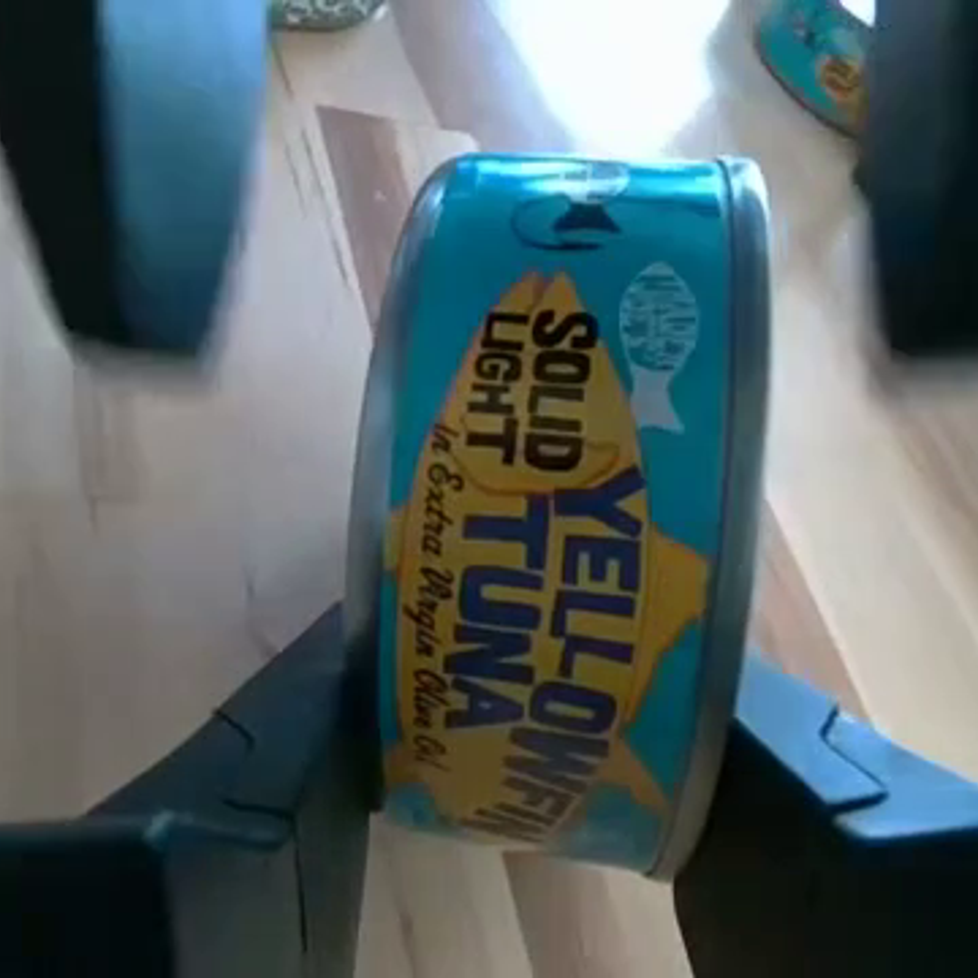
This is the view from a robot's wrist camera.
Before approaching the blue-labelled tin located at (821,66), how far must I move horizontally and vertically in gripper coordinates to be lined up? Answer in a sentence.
It's 13.1 cm right and 8.8 cm up in the gripper's frame.

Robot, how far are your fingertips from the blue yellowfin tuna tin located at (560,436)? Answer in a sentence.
Measured from the fingertips, the blue yellowfin tuna tin located at (560,436) is 4.5 cm away.

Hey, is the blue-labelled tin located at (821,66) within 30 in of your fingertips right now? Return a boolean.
True

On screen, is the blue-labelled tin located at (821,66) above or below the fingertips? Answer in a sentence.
The blue-labelled tin located at (821,66) appears above the fingertips in the picture.

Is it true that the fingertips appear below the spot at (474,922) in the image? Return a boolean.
False.

